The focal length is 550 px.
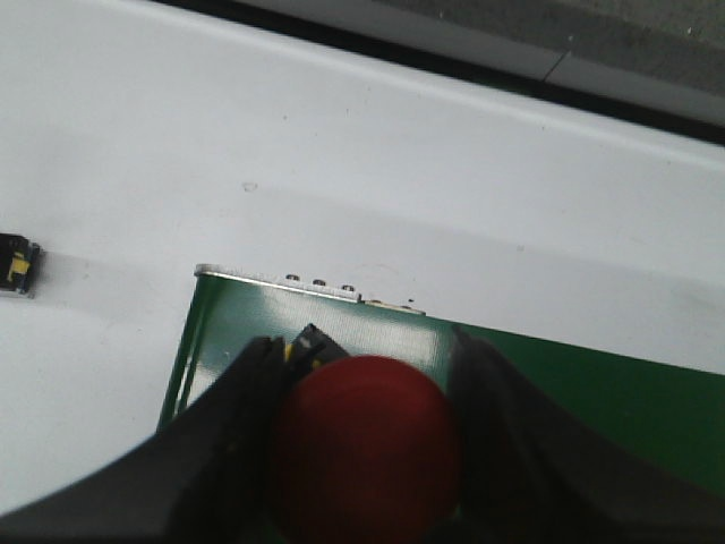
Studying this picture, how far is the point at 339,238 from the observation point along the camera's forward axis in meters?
0.346

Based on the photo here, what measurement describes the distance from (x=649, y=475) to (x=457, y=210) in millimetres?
301

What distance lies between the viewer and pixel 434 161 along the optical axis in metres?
0.373

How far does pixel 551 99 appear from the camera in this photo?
40.3 cm

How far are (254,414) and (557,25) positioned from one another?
0.312m

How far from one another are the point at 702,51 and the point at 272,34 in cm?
26.8

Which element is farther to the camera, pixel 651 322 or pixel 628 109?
pixel 628 109

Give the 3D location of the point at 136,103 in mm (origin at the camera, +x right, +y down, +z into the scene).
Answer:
(-143, -90, 353)

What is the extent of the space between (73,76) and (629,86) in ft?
1.197

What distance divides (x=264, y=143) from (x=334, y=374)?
27.2cm

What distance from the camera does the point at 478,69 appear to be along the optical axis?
0.397 metres

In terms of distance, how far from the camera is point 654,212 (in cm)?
38.6

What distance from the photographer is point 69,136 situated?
34.0 centimetres

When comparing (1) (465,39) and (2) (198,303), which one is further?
(1) (465,39)

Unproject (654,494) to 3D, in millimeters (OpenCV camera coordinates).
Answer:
(34, 29, 65)

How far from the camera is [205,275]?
0.260m

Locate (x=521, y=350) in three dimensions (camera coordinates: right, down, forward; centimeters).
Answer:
(7.7, 5.1, 27.2)

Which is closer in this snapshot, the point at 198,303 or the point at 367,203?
the point at 198,303

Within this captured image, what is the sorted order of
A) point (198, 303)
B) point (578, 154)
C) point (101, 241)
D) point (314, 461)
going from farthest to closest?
point (578, 154)
point (101, 241)
point (198, 303)
point (314, 461)

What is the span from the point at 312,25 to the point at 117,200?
17.5 cm

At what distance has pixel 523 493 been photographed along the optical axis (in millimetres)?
79

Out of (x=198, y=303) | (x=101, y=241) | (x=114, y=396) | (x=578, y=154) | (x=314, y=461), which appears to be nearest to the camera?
(x=314, y=461)

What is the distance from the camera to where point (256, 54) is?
0.377 metres
